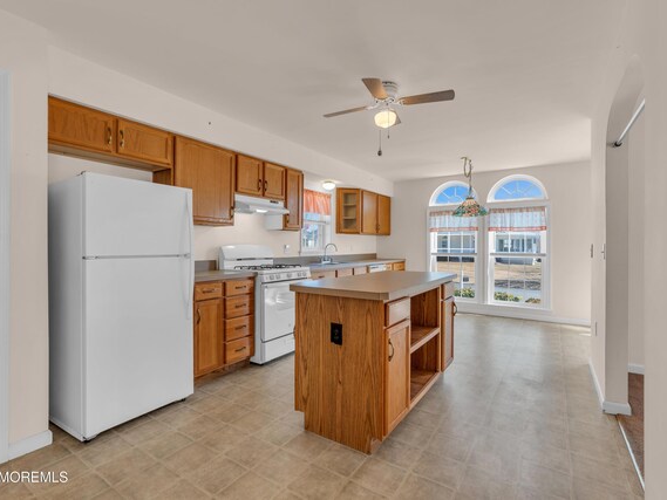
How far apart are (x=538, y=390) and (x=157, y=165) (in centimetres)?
384

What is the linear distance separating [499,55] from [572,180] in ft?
13.2

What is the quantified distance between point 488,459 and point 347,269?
3.29m

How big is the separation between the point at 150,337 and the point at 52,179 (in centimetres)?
147

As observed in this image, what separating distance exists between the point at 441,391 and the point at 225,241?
9.02 feet

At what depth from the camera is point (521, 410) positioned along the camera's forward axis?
266 cm

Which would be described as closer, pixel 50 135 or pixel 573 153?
pixel 50 135

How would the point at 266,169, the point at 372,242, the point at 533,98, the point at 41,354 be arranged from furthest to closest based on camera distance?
the point at 372,242, the point at 266,169, the point at 533,98, the point at 41,354

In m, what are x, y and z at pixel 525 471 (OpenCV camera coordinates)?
(1.05, 1.21, 1.95)

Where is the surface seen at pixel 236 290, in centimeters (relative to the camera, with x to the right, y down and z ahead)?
(-95, 40, 341)

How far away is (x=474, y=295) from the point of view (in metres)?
6.39

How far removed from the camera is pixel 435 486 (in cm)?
182

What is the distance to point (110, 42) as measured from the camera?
232cm

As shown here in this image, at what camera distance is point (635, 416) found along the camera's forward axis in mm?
2559

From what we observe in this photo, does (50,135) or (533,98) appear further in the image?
(533,98)

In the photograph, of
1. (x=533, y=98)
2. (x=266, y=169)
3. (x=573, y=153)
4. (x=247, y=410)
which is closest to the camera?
(x=247, y=410)

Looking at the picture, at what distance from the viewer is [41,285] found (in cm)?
216

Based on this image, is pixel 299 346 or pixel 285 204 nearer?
pixel 299 346

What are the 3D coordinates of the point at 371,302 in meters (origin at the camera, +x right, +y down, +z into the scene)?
(0.22, 0.31, 2.05)

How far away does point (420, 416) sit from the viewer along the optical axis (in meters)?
2.57

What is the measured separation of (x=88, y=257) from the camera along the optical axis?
216 cm

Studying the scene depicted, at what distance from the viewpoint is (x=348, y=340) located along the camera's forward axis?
213 centimetres

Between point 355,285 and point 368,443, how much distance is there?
0.94 metres
